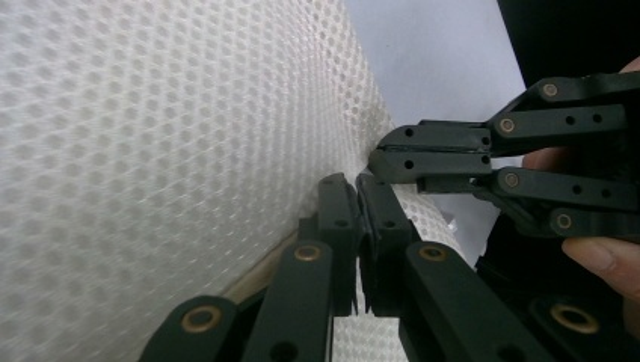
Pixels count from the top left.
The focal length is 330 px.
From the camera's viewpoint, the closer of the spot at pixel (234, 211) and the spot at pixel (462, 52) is the spot at pixel (234, 211).
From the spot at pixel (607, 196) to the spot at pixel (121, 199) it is 158 mm.
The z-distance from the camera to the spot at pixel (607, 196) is 118 mm.
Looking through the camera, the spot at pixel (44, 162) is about 71 mm away.
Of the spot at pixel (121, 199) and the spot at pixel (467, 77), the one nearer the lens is the spot at pixel (121, 199).
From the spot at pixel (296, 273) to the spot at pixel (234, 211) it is 44 mm.
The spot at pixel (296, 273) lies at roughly 64 mm from the camera.
